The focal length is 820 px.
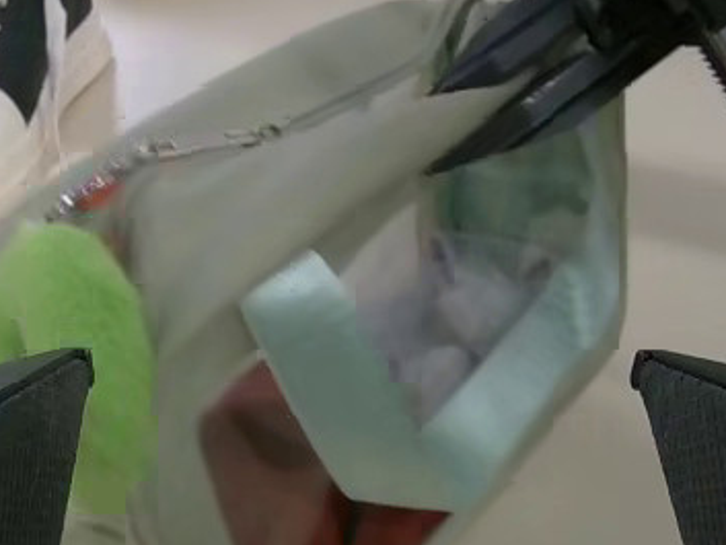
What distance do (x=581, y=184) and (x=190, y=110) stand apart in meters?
0.12

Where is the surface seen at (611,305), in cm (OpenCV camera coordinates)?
(8.7, 1.2, 29.4)

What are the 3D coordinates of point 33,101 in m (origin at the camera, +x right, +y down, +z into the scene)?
(-0.183, -0.095, 0.442)

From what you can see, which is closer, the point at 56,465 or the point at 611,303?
the point at 56,465

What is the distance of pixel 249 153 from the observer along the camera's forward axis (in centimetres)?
21.5

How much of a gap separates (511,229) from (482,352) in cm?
4.1

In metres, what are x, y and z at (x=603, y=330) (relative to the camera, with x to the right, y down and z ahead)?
(0.085, 0.021, 0.297)

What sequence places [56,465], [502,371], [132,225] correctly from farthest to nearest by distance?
1. [502,371]
2. [132,225]
3. [56,465]

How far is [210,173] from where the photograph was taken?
0.677 feet

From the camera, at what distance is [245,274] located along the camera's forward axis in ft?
0.61

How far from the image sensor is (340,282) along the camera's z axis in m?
0.20

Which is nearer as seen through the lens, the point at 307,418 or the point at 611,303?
the point at 307,418

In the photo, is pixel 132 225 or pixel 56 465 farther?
pixel 132 225

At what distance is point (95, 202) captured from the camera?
0.20 meters

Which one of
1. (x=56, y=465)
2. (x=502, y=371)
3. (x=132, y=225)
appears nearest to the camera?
(x=56, y=465)

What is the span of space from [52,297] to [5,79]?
327 millimetres

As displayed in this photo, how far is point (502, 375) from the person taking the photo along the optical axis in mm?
253

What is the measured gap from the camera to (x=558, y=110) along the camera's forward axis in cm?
24.0

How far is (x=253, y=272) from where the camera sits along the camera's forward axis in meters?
0.19

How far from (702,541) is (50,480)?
0.231 ft

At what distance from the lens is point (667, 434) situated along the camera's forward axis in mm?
99

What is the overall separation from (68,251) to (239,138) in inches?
3.17

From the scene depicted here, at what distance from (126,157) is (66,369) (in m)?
0.13
